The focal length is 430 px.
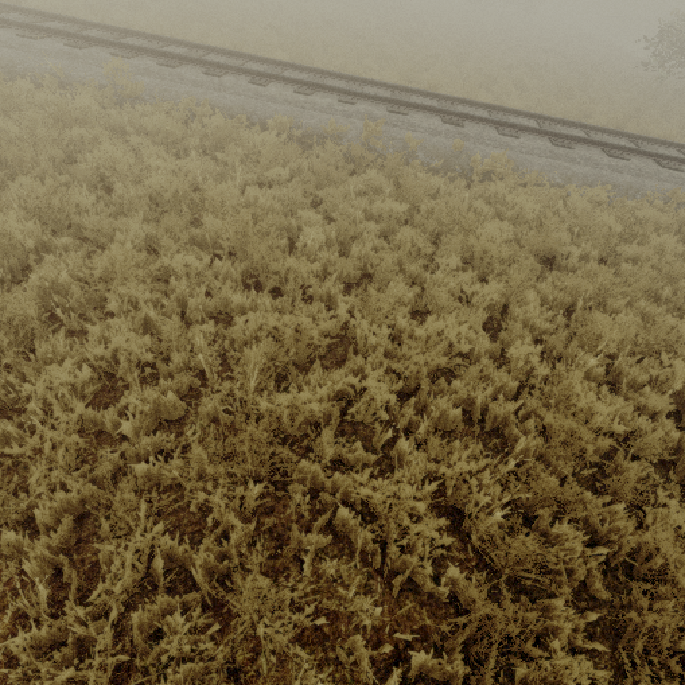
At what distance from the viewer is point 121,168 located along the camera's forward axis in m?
6.35

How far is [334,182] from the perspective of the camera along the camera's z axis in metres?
7.67

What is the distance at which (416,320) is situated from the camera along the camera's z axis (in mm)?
5396

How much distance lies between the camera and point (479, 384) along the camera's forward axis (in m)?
4.56

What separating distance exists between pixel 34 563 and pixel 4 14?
48.8ft

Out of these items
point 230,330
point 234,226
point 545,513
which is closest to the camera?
point 545,513

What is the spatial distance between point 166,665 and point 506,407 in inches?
129

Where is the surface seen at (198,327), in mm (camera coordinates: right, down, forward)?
(-1409, -172, 4367)

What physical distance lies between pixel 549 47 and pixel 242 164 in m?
29.8

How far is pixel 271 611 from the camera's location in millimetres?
3059

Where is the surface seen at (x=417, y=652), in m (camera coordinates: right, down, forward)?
(0.52, 2.06, 3.06)

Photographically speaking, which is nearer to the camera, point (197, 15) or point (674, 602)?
point (674, 602)

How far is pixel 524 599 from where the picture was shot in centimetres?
309

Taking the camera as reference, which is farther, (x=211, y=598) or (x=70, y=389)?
(x=70, y=389)

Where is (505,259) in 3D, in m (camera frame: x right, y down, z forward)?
(2.37, -1.23, 6.01)

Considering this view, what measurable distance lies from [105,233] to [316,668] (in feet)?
17.0

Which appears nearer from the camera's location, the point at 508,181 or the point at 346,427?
the point at 346,427

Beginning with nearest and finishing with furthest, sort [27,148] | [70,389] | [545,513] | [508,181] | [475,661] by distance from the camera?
[475,661] < [545,513] < [70,389] < [27,148] < [508,181]

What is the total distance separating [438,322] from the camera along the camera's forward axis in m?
4.54

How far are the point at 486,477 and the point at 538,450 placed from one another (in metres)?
0.74

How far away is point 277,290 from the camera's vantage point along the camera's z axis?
5.62 metres

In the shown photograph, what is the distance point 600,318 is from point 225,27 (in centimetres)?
1828

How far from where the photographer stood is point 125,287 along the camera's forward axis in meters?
4.71
